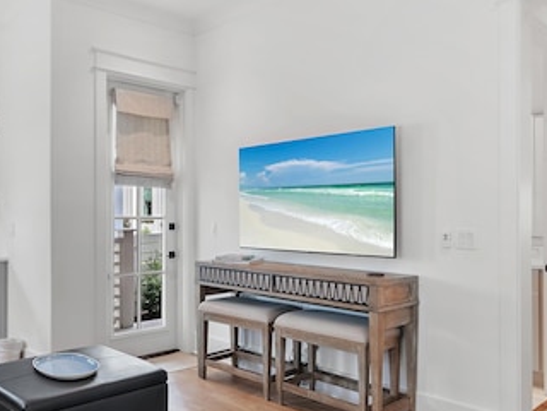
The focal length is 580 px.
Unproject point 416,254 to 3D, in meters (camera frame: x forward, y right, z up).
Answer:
(3.42, 0.83, -0.29)

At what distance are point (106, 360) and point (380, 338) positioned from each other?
1.45m

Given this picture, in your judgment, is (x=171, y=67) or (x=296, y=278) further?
(x=171, y=67)

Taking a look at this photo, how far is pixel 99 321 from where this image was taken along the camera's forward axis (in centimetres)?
433

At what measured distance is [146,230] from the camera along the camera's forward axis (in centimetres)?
485

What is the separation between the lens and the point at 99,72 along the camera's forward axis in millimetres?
4342

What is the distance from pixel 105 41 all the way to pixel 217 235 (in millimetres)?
1754

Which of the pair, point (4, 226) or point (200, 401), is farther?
point (4, 226)

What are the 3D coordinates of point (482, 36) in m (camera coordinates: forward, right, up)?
(3.16, 1.11, 0.89)

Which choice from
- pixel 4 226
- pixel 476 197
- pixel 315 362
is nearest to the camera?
pixel 476 197

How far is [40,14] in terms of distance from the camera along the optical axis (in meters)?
4.17

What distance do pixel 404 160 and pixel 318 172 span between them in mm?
584

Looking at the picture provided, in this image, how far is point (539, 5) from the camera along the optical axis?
3.13 m

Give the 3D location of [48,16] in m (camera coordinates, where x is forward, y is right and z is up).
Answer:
(4.06, -1.61, 1.35)

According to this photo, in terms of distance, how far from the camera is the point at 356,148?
3.62 m

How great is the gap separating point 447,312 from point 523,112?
114cm

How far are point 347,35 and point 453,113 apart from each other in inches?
37.6

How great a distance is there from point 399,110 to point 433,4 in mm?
618

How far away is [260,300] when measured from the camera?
4.12 meters

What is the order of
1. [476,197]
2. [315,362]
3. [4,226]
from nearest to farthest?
[476,197] < [315,362] < [4,226]

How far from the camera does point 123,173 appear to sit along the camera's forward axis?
4616 mm

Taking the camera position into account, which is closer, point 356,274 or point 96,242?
point 356,274

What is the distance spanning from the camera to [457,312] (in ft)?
10.6
